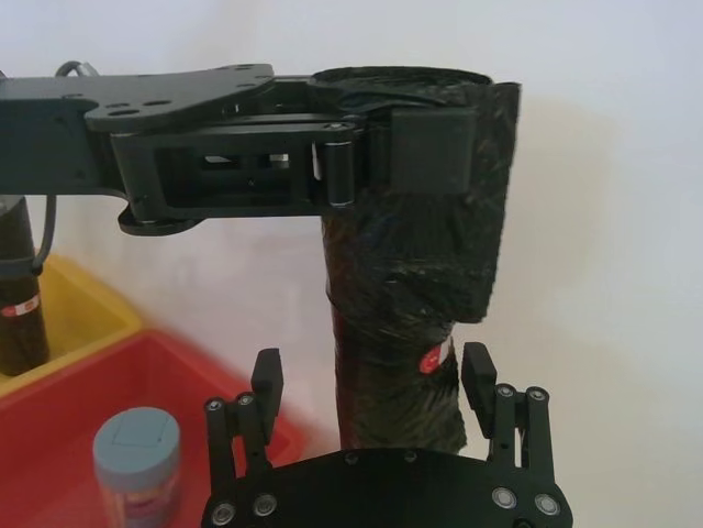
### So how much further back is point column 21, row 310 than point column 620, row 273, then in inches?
6.4 inches farther.

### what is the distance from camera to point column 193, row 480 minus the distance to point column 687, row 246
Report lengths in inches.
That's about 6.0 inches.

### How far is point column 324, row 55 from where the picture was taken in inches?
Estimated at 9.5 inches.

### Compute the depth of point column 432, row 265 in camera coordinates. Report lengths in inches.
4.5 inches, roughly.

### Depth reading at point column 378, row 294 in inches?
That's 4.7 inches.

